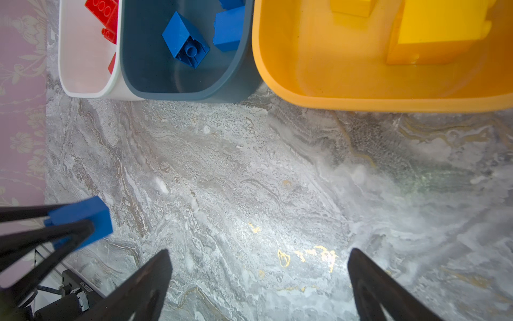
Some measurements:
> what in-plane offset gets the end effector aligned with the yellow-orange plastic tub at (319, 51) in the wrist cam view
59 mm right / 93 mm up
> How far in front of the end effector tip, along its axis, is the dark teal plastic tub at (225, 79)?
around 85 mm
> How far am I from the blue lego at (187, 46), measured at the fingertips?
around 219 mm
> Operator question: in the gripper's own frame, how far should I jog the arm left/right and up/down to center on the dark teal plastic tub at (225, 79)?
23 mm left / 75 mm up
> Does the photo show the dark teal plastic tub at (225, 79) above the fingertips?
yes
